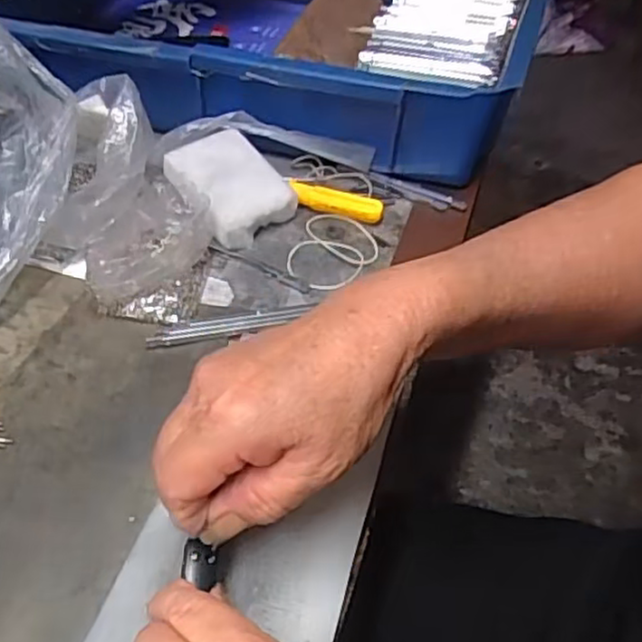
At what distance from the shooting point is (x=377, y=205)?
469 millimetres

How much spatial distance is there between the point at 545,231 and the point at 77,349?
249 mm

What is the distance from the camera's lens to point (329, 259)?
17.61 inches

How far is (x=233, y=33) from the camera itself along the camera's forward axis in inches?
25.77

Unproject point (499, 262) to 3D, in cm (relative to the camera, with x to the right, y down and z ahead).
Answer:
(7.1, -2.3, 29.3)

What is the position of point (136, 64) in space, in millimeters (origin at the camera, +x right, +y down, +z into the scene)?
(-134, -181, 484)

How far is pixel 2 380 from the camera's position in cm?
35.6

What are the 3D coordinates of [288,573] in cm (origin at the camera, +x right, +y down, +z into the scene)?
(-1.5, 11.0, 28.7)

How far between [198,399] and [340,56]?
1.353 feet

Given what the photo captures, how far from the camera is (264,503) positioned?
0.244 m

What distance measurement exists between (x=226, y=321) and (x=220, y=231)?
75 mm

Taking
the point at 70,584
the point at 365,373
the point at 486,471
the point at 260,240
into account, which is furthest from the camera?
the point at 486,471

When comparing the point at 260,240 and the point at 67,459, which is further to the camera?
the point at 260,240

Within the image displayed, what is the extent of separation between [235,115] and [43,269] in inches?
6.78

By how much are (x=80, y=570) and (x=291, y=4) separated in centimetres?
59.5

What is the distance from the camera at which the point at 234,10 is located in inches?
27.59

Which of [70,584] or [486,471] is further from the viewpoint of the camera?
[486,471]

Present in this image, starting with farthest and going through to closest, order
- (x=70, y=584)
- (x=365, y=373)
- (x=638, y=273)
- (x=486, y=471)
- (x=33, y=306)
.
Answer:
(x=486, y=471), (x=33, y=306), (x=638, y=273), (x=70, y=584), (x=365, y=373)

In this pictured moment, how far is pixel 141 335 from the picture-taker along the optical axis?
0.385 m

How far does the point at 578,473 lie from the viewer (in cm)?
108.8

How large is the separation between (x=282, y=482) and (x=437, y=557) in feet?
0.716

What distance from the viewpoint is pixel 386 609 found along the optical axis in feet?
1.403

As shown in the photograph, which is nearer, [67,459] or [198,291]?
[67,459]
